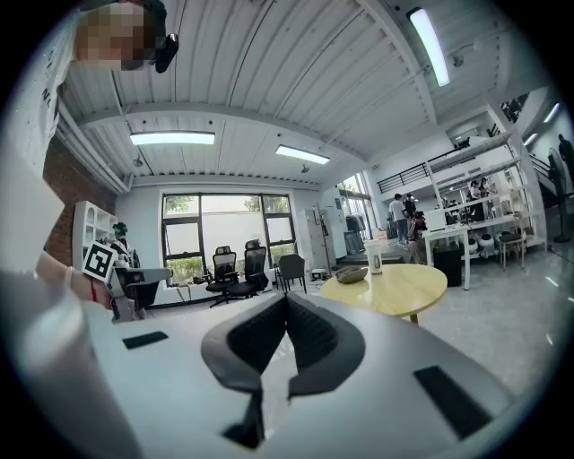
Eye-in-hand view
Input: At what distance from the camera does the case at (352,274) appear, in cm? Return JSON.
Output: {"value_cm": 60.1}
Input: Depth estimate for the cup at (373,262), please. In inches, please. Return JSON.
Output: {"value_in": 25.2}
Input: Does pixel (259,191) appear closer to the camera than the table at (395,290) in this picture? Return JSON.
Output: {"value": false}
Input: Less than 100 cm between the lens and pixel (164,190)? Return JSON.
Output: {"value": false}
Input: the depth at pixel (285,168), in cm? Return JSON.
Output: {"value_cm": 327.3}
